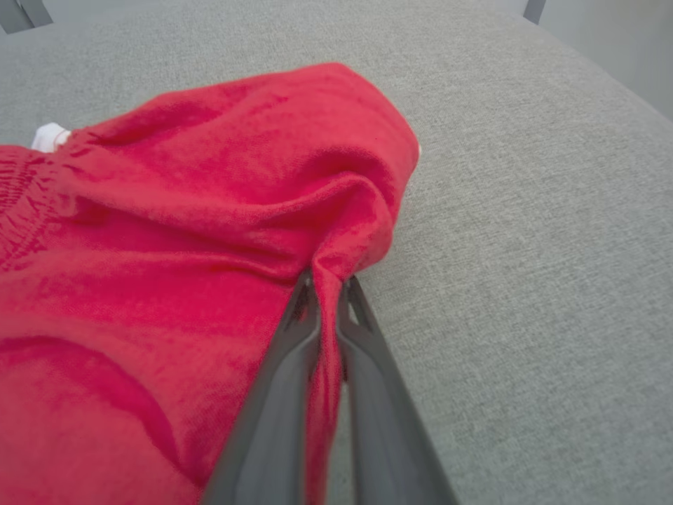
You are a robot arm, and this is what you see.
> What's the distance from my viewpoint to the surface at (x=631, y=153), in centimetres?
About 17.2 cm
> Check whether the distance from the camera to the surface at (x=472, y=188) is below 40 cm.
Yes
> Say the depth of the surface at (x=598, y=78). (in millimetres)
About 211 mm
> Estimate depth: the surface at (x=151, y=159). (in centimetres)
About 10.6 cm
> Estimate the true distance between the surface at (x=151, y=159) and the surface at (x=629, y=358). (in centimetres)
About 17.0 cm
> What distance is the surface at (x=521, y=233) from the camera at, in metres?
About 0.143 m
